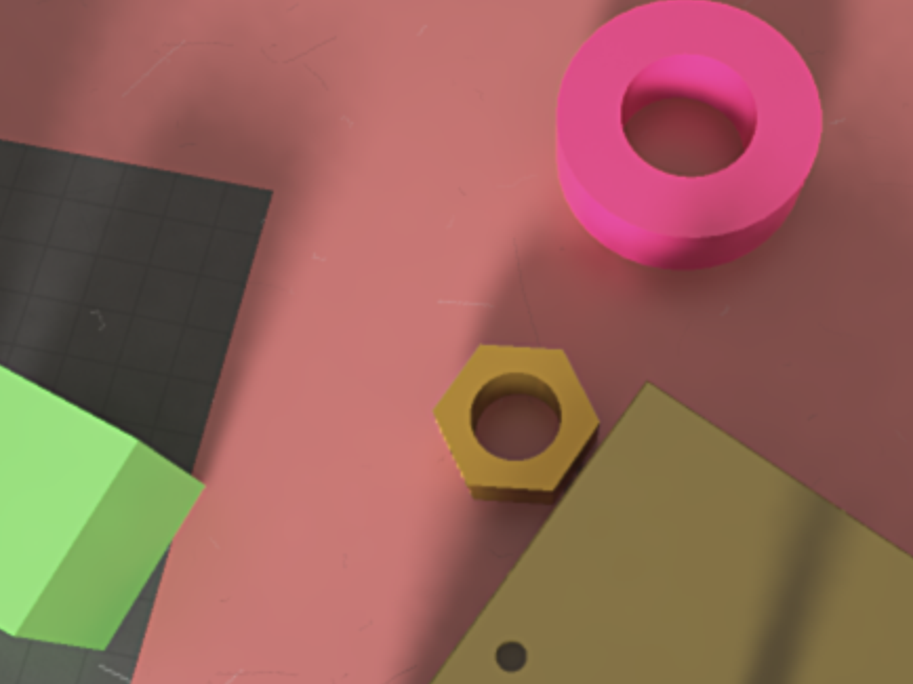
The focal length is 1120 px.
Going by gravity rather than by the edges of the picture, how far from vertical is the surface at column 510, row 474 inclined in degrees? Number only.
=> 90
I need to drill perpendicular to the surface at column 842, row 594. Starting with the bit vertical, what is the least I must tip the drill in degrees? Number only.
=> 0
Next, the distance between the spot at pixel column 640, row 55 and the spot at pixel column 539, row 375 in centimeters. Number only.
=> 8.2
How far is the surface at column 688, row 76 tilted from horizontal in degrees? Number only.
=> 90
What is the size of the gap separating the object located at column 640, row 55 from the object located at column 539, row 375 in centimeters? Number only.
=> 3.3
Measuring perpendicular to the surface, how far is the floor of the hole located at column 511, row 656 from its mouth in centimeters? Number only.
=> 0.5
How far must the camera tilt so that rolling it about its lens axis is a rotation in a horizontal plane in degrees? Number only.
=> 20
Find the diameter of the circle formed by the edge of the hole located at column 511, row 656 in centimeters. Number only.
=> 0.6
